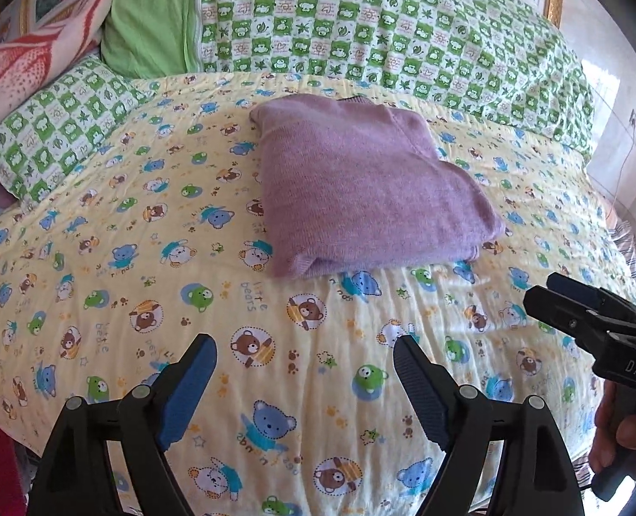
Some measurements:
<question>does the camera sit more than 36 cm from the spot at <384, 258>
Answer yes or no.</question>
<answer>No</answer>
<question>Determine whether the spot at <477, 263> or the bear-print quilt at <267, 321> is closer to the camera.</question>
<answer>bear-print quilt at <267, 321></answer>
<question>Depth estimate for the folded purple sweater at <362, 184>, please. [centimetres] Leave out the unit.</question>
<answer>21.3</answer>
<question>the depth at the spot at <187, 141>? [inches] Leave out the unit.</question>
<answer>13.5</answer>
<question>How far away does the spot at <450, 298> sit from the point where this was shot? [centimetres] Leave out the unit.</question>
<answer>23.2</answer>
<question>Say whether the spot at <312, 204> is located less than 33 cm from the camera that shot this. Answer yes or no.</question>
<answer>Yes</answer>
